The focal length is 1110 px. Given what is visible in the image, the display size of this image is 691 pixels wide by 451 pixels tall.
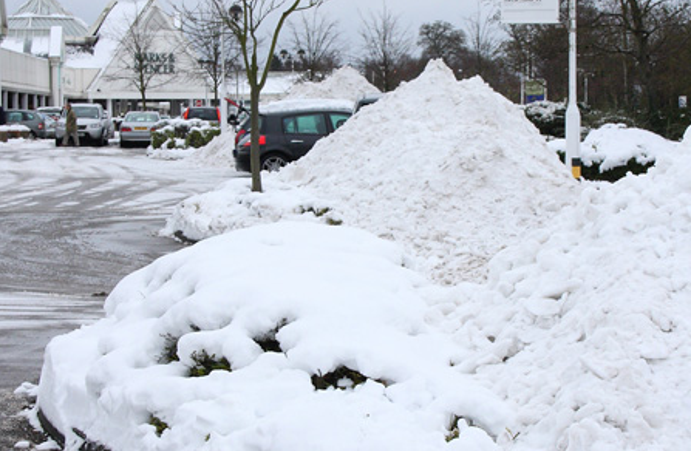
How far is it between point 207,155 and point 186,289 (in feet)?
102

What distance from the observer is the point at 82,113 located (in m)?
52.6

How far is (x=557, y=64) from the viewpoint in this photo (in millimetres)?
48777

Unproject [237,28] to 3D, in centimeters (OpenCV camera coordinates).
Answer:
(-180, -328, 1853)

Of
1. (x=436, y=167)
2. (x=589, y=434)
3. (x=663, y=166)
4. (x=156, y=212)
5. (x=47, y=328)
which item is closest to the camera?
(x=589, y=434)

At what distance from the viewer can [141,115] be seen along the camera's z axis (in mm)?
50996

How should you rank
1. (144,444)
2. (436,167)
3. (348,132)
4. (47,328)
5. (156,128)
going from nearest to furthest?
(144,444), (47,328), (436,167), (348,132), (156,128)

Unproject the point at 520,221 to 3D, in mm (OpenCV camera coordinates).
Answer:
(2125, -47, 13441)

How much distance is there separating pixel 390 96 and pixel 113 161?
22.6m

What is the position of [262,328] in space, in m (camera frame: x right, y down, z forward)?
(-0.46, 0.56, 6.07)

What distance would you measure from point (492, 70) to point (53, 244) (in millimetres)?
53268

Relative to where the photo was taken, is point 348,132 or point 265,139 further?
point 265,139

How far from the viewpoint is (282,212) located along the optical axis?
14967 mm

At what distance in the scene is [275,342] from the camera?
6.07 meters

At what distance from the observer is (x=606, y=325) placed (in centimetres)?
537

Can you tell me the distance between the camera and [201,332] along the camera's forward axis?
614 centimetres

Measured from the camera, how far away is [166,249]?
15.5m

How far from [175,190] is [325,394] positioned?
2039cm

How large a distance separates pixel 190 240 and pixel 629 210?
10528mm

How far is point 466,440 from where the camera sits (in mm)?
4978

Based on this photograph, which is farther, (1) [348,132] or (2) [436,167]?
(1) [348,132]

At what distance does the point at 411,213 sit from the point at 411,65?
181 ft

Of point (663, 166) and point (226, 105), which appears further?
point (226, 105)
